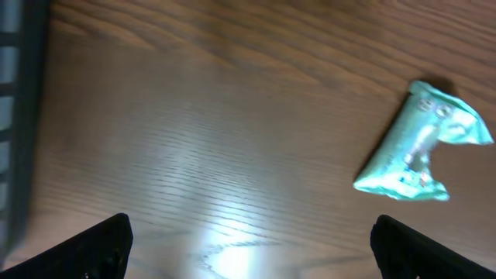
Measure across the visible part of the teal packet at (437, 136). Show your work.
True size ≈ 10.8 cm
Endpoints: (401, 199), (460, 98)
Size in the image = √((460 − 401)² + (199 − 98)²) = 117 px
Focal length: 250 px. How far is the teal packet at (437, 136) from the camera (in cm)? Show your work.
Distance = focal length × true size ÷ size in the image = 250 × 10.8 ÷ 117 = 23.1 cm
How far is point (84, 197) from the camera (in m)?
0.262
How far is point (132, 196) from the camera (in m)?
0.265
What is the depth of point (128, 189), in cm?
26.3
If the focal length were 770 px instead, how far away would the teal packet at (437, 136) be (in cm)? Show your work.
Distance = focal length × true size ÷ size in the image = 770 × 10.8 ÷ 117 = 71.1 cm
